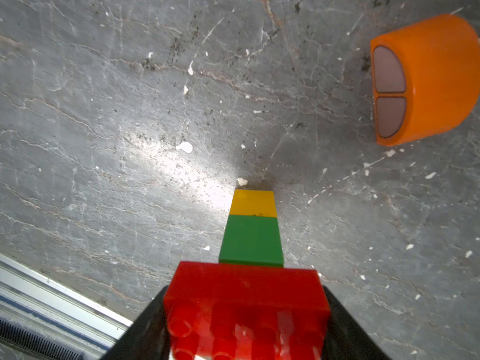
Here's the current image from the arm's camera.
Ignoring sideways offset, the yellow brick located at [252, 201] is ahead of the fingertips along the gripper's pointing direction by 6.3 centimeters.
The camera is separated from the lego located at [240, 311] by 7.8 centimeters.
The end effector reaches the small green brick located at [252, 241] with its fingertips after moving 0.2 centimeters to the right, 1.0 centimeters up and 2.3 centimeters forward.
In the wrist camera view, aligning the jaws with the yellow brick located at [252, 201] takes a move of 0.3 centimeters to the right and 0.9 centimeters up.
The horizontal offset in the image from the tool tip to the lego located at [240, 311] is 0.3 centimeters to the left.
